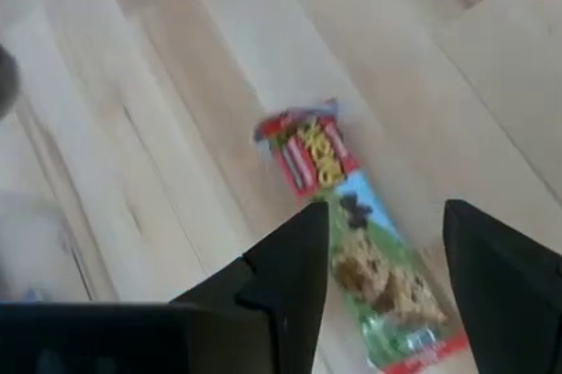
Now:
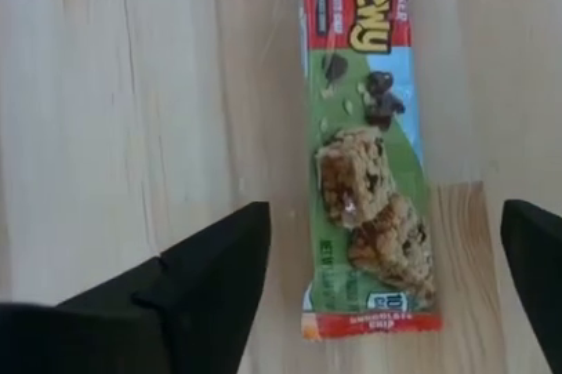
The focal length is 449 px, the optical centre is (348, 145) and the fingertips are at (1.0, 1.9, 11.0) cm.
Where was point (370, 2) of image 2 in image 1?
[321, 154]
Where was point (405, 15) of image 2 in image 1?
[346, 151]
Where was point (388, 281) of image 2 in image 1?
[413, 326]
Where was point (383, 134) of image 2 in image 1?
[366, 231]
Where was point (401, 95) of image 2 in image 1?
[366, 201]
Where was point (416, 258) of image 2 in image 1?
[423, 301]
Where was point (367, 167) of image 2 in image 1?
[366, 258]
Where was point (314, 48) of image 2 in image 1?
[300, 198]
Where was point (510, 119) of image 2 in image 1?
[446, 181]
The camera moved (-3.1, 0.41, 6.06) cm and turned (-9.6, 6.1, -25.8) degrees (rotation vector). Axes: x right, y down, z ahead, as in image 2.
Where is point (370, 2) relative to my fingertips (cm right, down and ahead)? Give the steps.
Same point in image 1: (321, 154)
Lens distortion: small
Without the rotation = (321, 154) rotated by (9.6, -6.1, 25.8) degrees = (289, 57)
Parallax in x = 289 - 370 = -81 px
Pixels from centre = 289 - 348 = -59 px
Depth = (focal length * move right - pixels from centre * move ahead) / parallax = (449 * (-3.1) - (-59) * 6.06) / (-81) = (-1391.9 - (-357.54)) / (-81) = -1034.36 / (-81) = 12.8 cm
Right of the camera = (x - centre x) * depth / focal length = (370 - 348) * 12.8 / 449 = 0.6 cm
Down from the camera = (y - centre y) * depth / focal length = (2 - 145) * 12.8 / 449 = -4.1 cm
Offset = (right, down, depth) - fingertips = (0.6, -4.1, 12.8) - (1.0, 1.9, 11.0) = (-0.4, -6.0, 1.8) cm
Between the fingers? no
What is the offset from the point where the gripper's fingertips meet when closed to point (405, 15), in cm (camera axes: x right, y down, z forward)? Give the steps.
Same point in image 1: (346, 151)
Lens distortion: small
Without the rotation = (346, 151) rotated by (9.6, -6.1, 25.8) degrees = (314, 65)
Parallax in x = 314 - 405 = -91 px
Pixels from centre = 314 - 348 = -34 px
Depth = (focal length * move right - pixels from centre * move ahead) / parallax = (449 * (-3.1) - (-34) * 6.06) / (-91) = (-1391.9 - (-206.04)) / (-91) = -1185.86 / (-91) = 13.0 cm
Right of the camera = (x - centre x) * depth / focal length = (405 - 348) * 13.0 / 449 = 1.7 cm
Down from the camera = (y - centre y) * depth / focal length = (15 - 145) * 13.0 / 449 = -3.8 cm
Offset = (right, down, depth) - fingertips = (1.7, -3.8, 13.0) - (1.0, 1.9, 11.0) = (0.7, -5.7, 2.0) cm
Between the fingers? no
